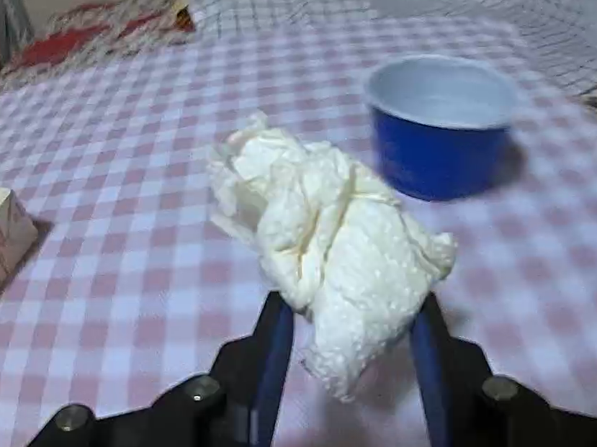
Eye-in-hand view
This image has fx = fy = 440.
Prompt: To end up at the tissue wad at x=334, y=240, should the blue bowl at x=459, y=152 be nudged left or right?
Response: Left

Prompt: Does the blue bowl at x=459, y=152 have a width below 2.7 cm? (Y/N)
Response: N

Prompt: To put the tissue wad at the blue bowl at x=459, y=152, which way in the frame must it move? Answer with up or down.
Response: Up

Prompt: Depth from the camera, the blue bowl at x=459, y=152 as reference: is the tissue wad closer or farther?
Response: Closer

